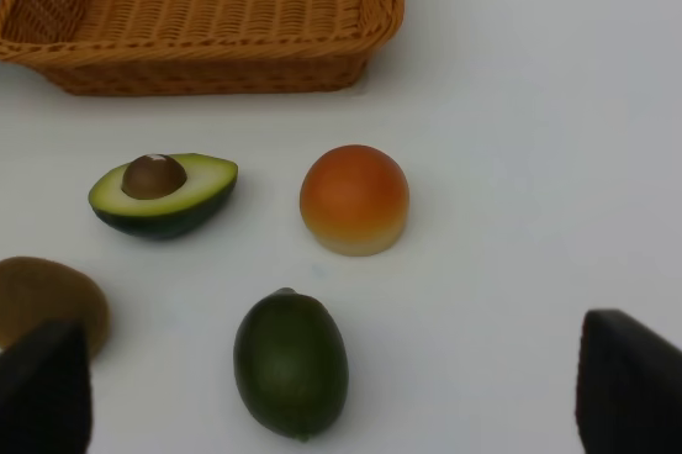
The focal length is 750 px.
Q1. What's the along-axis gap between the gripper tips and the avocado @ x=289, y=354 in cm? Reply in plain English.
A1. The forward distance from the fingertips along the tool axis to the avocado @ x=289, y=354 is 19.1 cm.

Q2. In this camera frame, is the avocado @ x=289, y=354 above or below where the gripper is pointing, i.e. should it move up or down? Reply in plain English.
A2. In the wrist camera image, pointing straight at the avocado @ x=289, y=354 requires the gripper to move down.

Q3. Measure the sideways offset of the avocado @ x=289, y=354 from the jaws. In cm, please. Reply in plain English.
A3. Taken left-right from the claw, the avocado @ x=289, y=354 is located 0.9 cm left.

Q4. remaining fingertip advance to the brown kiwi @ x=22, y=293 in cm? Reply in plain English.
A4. In the pointing direction, the distance still to close between the jaws and the brown kiwi @ x=22, y=293 is 24.6 cm.

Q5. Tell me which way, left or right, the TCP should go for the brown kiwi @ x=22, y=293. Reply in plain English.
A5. To line up with the brown kiwi @ x=22, y=293, the gripper must shift left.

